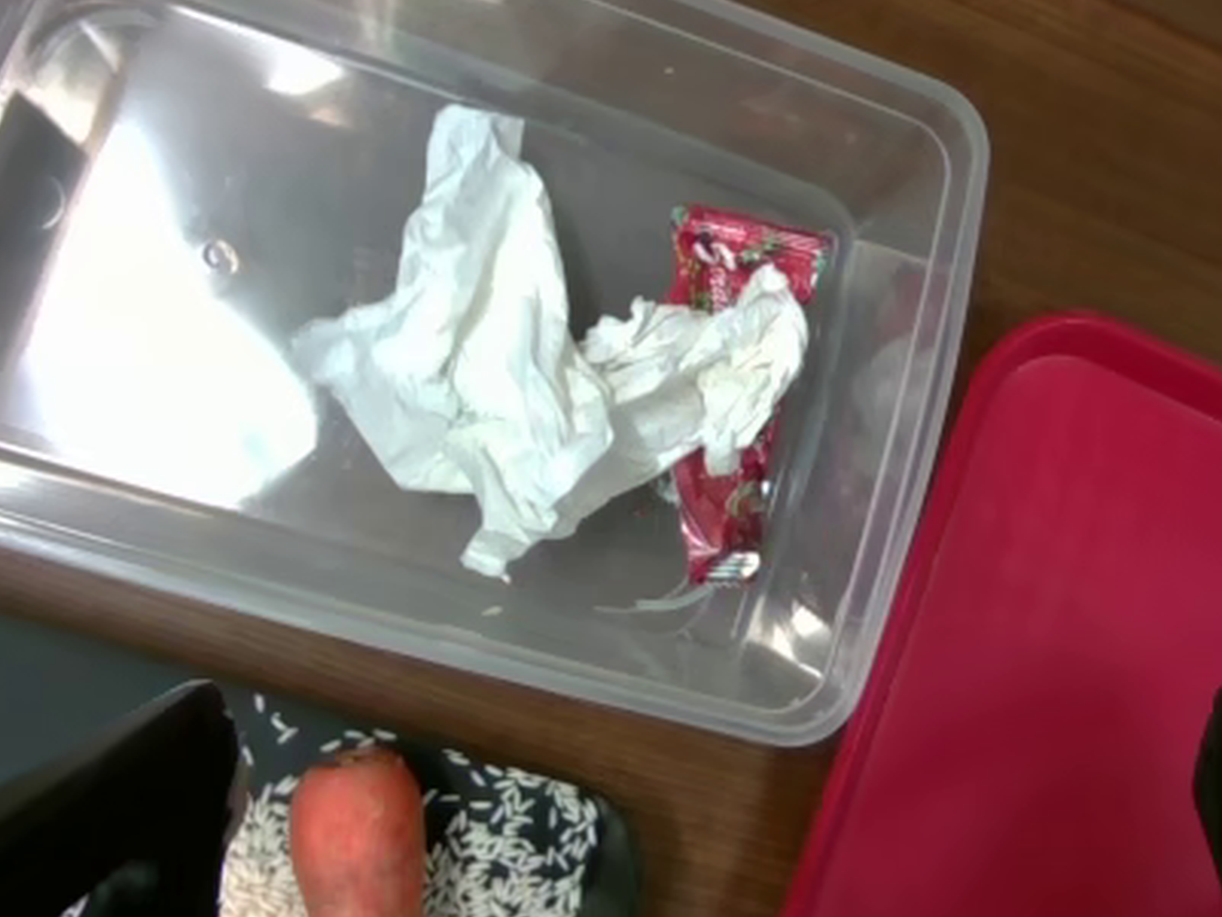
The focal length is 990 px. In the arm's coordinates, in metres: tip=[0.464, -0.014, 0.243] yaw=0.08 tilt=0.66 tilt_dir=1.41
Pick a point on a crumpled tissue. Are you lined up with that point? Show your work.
Crumpled tissue: at (483, 354)
Spot straight below the gripper: (585, 613)
Error right in the picture: about -0.037 m
Error up in the picture: about 0.081 m
Picture right, in the arm's axes = (cos(yaw), sin(yaw)) = (cos(0.08), sin(0.08)) = (0.997, 0.080)
Picture up, in the arm's axes = (-sin(yaw), cos(yaw)) = (-0.080, 0.997)
Move = error right * picture right + error up * picture up = -0.037 * (0.997, 0.080) + 0.081 * (-0.080, 0.997) = (-0.043, 0.078) m
New position = tip + move = (0.464, -0.014) + (-0.043, 0.078) = (0.421, 0.064) m
Length of the move = sqrt((-0.043)^2 + 0.078^2) = 0.089 m
Lined up (within 0.02 m)? 0.089 >= 0.02, so no
